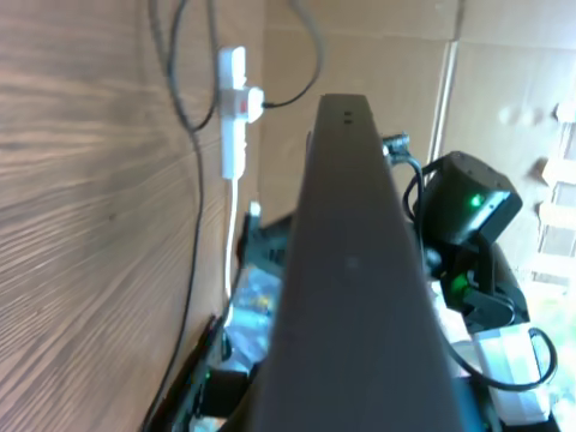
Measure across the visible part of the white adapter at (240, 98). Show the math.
Real size ≈ 20.4 cm
Opposite edges: (239, 47), (243, 173)
Size in pixels = √((243 - 239)² + (173 - 47)²) = 126 px
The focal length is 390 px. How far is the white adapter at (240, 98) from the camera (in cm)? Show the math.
Distance = focal length × real size / size in pixels = 390 × 20.4 / 126 = 63.1 cm
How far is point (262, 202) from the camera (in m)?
1.04
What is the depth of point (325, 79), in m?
0.94
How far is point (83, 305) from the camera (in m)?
0.29
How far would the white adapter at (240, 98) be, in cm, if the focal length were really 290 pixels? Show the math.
Distance = focal length × real size / size in pixels = 290 × 20.4 / 126 = 47.0 cm
